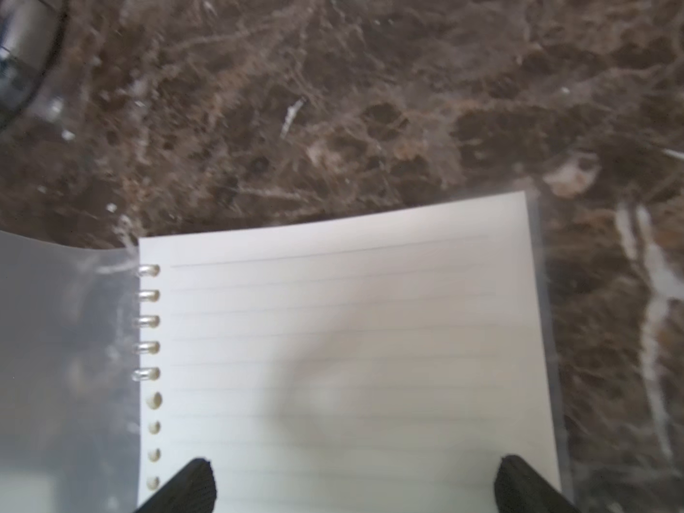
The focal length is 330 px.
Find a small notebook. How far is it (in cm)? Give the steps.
Location: (344, 366)
Edges: (144, 431), (547, 382)
Size in the image = sqrt((547 - 144)**2 + (431 - 382)**2) = 406 px
Physical size ~ 15.7 cm
Distance = focal length * physical size / size in the image = 330 * 15.7 / 406 = 12.8 cm
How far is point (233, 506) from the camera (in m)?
0.12
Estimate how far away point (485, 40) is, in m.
0.12
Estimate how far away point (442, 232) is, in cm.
11.7
